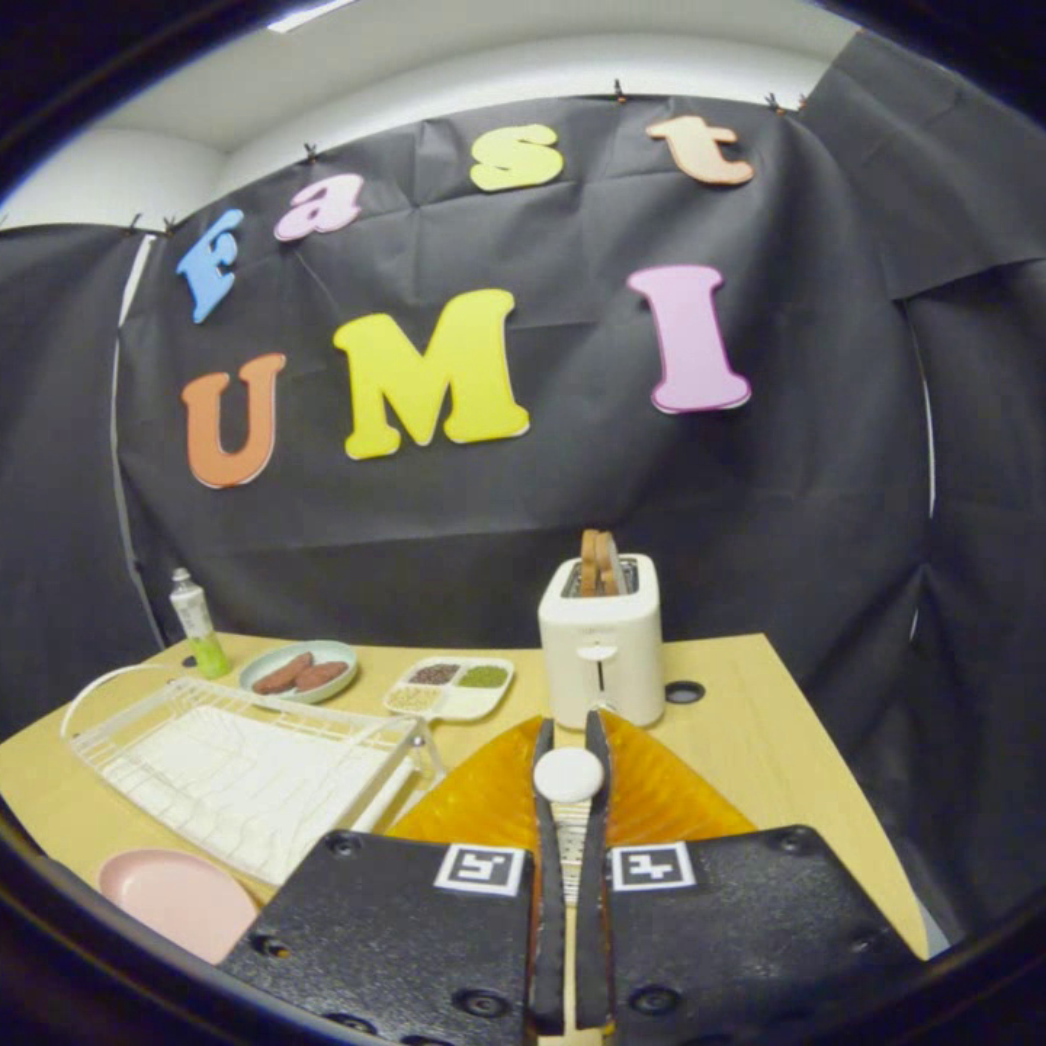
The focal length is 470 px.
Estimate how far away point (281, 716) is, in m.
0.481
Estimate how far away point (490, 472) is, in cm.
74.5
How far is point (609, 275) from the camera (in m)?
0.665
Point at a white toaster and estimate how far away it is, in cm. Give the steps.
Position in the image: (600, 629)
Opposite edges: (542, 645), (659, 639)
Size in the image = √((659 - 542)² + (645 - 639)²) = 117 px
Real size ≈ 11.4 cm
Distance from the camera = focal length × real size / size in the image = 470 × 11.4 / 117 = 45.8 cm
